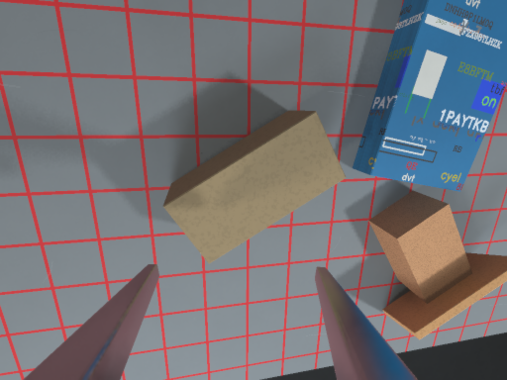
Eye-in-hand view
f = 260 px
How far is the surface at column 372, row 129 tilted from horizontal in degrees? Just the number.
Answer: 90
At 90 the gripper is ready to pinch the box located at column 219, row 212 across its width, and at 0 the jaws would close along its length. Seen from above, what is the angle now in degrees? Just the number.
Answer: 31
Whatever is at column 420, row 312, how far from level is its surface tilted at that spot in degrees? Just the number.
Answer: 57
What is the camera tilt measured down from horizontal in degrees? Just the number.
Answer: 69
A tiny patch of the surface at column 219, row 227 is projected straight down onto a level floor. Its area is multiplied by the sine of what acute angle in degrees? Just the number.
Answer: 90
